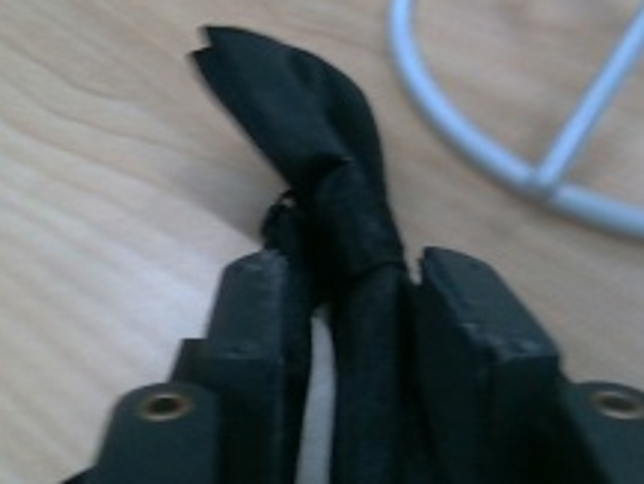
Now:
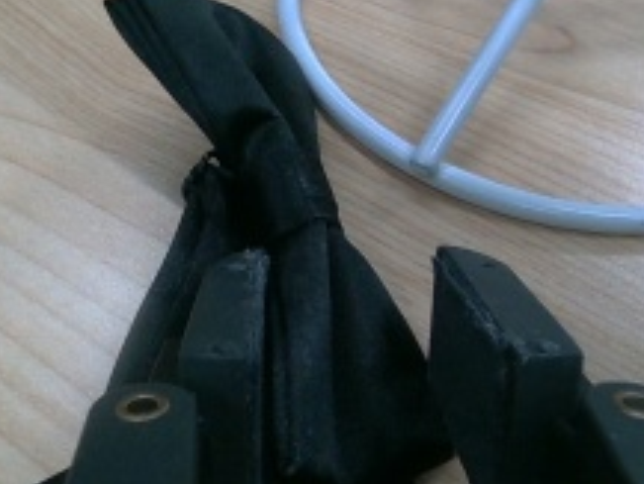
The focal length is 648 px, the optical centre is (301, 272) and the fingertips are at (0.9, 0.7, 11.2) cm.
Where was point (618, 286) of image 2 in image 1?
out of view
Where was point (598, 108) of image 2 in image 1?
out of view
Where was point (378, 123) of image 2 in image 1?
[495, 145]
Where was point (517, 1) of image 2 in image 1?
[638, 27]
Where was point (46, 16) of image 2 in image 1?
[172, 46]
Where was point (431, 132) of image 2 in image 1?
[549, 152]
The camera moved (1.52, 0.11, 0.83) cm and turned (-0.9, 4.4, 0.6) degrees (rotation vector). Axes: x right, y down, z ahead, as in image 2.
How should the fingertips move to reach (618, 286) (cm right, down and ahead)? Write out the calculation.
In image 1: out of view, so can't triangulate
Estimated depth ≈ 12.1 cm
Right of the camera = (x - centre x) · depth / focal length = (618 - 301) · 12.1 / 648 = 5.9 cm
Down from the camera = (y - centre y) · depth / focal length = (286 - 272) · 12.1 / 648 = 0.3 cm
Offset = (right, down, depth) - fingertips = (5.9, 0.3, 12.1) - (0.9, 0.7, 11.2) = (5.0, -0.4, 0.9) cm
Between the fingers? no
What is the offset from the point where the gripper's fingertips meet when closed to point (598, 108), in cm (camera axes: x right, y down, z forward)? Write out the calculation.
In image 1: out of view, so can't triangulate
Estimated depth ≈ 14.6 cm
Right of the camera = (x - centre x) · depth / focal length = (598 - 301) · 14.6 / 648 = 6.7 cm
Down from the camera = (y - centre y) · depth / focal length = (108 - 272) · 14.6 / 648 = -3.7 cm
Offset = (right, down, depth) - fingertips = (6.7, -3.7, 14.6) - (0.9, 0.7, 11.2) = (5.8, -4.4, 3.4) cm
Between the fingers? no
